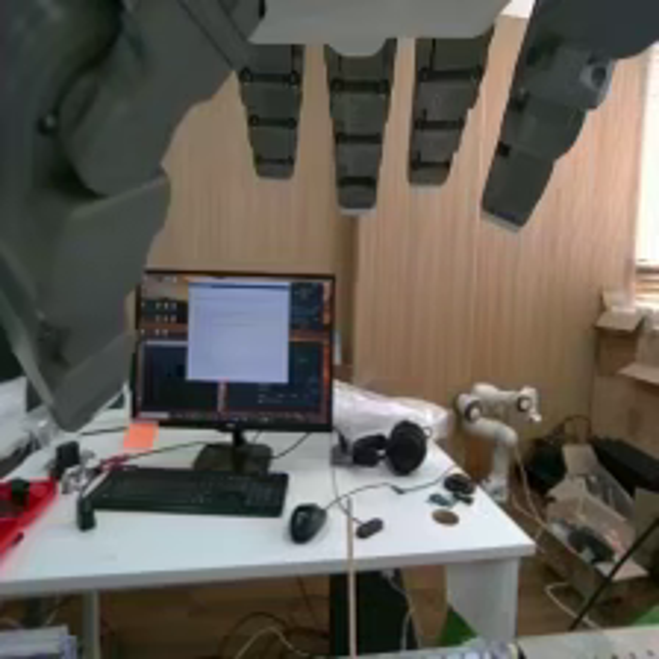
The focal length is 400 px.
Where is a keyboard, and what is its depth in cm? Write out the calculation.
Position in the image: (133, 489)
Endpoints: (98, 487), (284, 496)
Size in the image = √((284 - 98)² + (496 - 487)²) = 186 px
Real size ≈ 42.2 cm
Distance = focal length × real size / size in the image = 400 × 42.2 / 186 = 90.8 cm
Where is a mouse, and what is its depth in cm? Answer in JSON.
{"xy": [307, 519], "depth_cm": 79.8}
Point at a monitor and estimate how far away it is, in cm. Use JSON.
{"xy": [233, 354], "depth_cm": 107.6}
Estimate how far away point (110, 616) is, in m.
1.648
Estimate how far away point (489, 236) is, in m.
2.780
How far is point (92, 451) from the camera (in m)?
1.097
